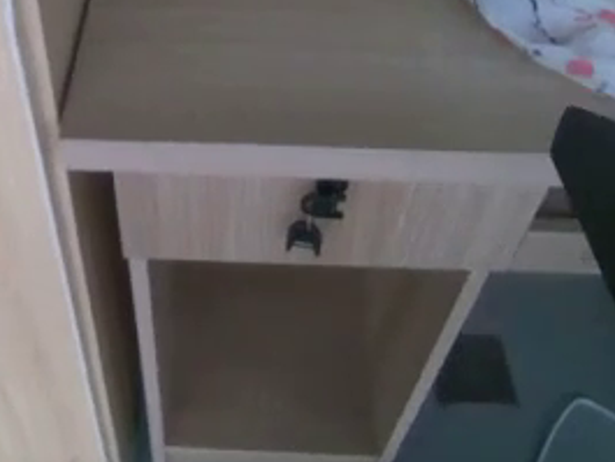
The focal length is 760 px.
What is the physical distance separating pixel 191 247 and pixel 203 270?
1.645 feet

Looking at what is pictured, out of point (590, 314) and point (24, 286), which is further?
point (590, 314)

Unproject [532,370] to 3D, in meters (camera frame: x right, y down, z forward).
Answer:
(0.315, 0.197, 1.171)

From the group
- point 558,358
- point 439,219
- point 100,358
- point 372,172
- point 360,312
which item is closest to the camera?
point 372,172

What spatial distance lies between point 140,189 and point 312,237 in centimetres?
12.1

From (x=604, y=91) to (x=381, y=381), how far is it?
0.494 metres

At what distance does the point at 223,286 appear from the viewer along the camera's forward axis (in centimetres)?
103.6

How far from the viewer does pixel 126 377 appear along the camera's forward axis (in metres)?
0.823

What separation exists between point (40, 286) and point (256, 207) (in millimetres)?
179

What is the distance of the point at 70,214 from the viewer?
1.627 feet

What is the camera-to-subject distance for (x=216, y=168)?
0.458 meters

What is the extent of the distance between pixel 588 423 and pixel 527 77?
75.9 centimetres

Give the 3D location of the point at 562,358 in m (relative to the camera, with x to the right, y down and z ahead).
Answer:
(0.363, 0.183, 1.192)

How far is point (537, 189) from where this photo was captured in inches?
20.49

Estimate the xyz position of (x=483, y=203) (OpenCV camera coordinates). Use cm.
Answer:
(11.4, -1.9, 52.8)

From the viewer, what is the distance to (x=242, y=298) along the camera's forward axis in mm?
1029

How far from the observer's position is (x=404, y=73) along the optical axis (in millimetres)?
509

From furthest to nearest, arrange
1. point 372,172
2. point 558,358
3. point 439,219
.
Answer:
point 558,358
point 439,219
point 372,172

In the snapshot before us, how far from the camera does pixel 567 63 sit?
1.665 feet

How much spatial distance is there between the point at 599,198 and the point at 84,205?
0.443m

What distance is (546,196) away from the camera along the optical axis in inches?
22.19

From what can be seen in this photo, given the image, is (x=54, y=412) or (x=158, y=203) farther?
(x=54, y=412)

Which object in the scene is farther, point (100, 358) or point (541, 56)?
point (100, 358)
